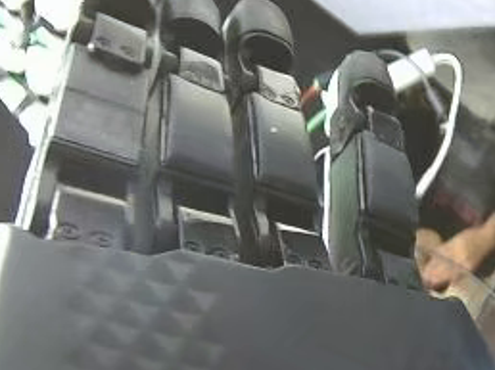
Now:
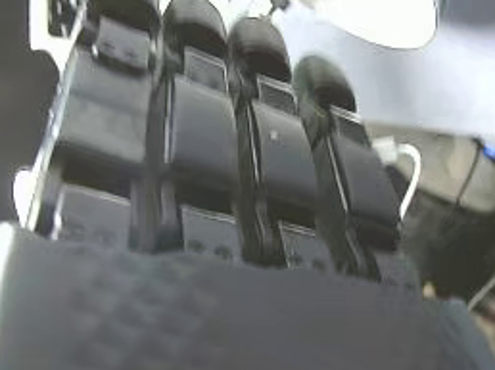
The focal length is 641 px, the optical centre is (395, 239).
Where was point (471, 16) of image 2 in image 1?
out of view
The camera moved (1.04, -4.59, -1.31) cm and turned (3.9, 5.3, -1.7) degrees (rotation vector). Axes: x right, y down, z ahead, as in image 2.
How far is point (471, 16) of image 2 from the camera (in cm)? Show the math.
Match in image 1: out of view, so can't triangulate
Depth by eye ≈ 36.0 cm
